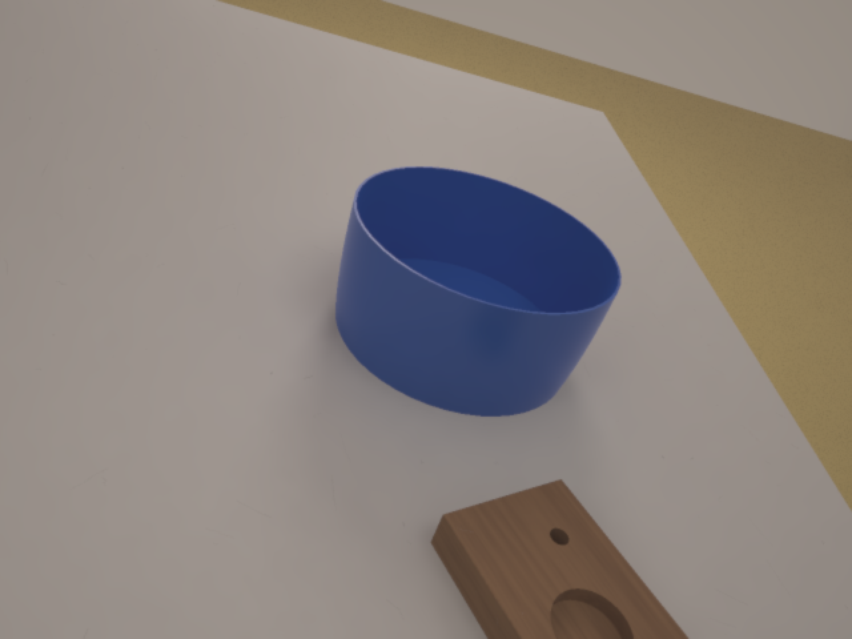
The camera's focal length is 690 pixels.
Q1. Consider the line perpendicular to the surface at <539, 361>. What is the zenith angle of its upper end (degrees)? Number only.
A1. 88

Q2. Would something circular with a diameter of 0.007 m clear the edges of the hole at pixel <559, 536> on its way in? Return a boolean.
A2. true

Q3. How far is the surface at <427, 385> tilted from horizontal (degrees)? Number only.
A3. 84

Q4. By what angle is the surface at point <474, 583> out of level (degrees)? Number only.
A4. 90

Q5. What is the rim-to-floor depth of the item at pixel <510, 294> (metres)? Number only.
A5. 0.089

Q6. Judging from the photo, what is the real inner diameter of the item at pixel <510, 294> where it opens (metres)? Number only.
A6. 0.202

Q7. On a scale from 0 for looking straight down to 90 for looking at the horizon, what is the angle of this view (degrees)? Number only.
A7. 57

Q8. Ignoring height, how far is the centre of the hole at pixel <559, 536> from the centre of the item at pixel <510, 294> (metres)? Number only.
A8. 0.217

